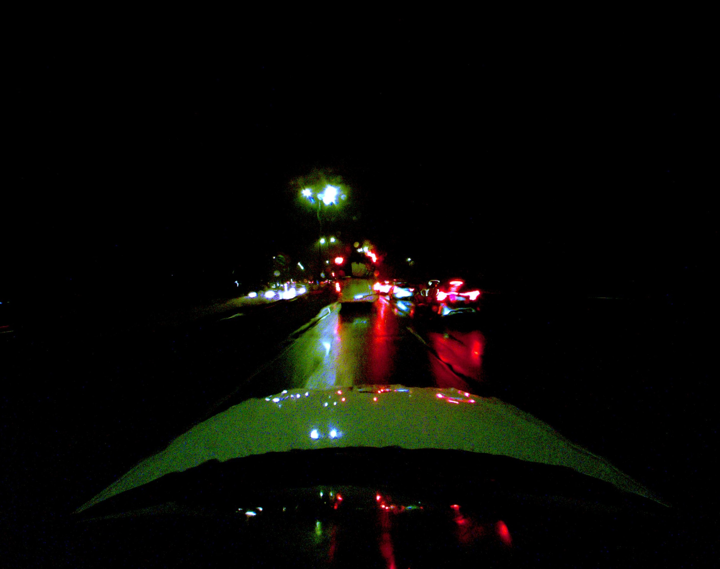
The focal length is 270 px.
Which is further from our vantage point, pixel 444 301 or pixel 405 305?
pixel 405 305

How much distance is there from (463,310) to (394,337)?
3.52 metres

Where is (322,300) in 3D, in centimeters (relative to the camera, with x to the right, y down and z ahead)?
(-318, 131, 2033)

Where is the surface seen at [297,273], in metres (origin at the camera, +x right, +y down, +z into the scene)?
(-3.23, -0.43, 12.88)

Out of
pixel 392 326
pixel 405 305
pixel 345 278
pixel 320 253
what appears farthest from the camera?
pixel 320 253

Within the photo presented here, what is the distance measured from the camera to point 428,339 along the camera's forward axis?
6.92 metres

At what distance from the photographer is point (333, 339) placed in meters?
7.16

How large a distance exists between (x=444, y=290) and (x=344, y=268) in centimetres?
688

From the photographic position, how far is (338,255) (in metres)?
15.2

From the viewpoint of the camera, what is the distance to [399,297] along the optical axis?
70.3ft

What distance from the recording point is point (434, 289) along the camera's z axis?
1004cm

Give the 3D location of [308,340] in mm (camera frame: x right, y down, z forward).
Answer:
(-1501, 1519, 7196)

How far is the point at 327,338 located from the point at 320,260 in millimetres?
19881

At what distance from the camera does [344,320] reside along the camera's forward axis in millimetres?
15122

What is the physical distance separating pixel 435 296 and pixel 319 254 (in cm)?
1882

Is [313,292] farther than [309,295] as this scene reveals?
Yes

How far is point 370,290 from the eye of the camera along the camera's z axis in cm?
1517

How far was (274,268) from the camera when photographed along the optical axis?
1270 cm

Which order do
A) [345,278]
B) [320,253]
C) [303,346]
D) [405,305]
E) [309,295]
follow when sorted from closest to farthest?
[303,346] < [345,278] < [309,295] < [405,305] < [320,253]

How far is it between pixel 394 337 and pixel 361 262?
827cm

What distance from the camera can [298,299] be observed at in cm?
1446

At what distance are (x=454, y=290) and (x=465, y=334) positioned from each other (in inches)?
95.8

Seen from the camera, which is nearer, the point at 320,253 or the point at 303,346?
the point at 303,346
